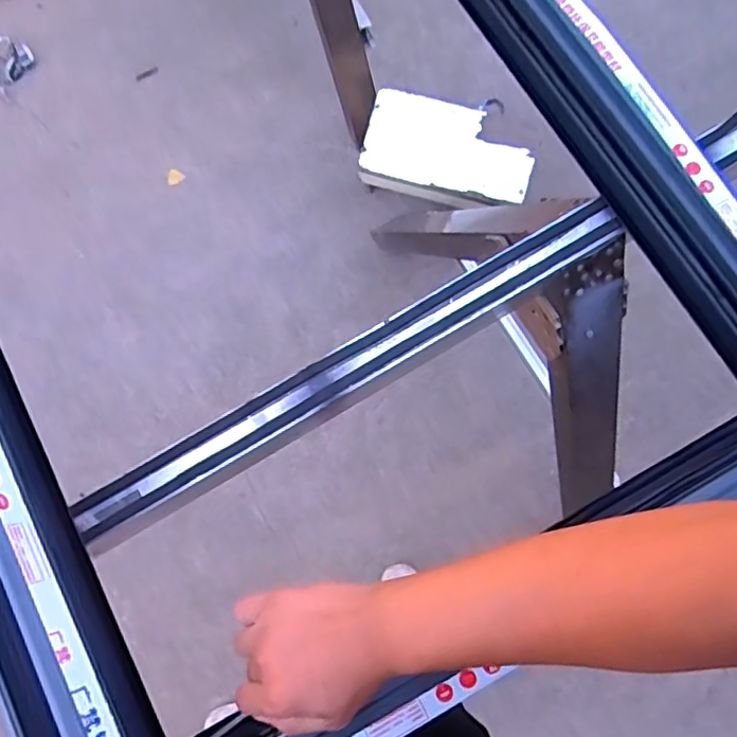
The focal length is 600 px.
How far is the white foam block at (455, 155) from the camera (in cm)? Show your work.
Endpoints: (364, 134), (530, 177)
Real size ≈ 36.4 cm
Apparent size = sqrt((530 - 364)^2 + (177 - 134)^2) = 171 px
Depth = focal length * real size / apparent size = 600 * 36.4 / 171 = 127.7 cm
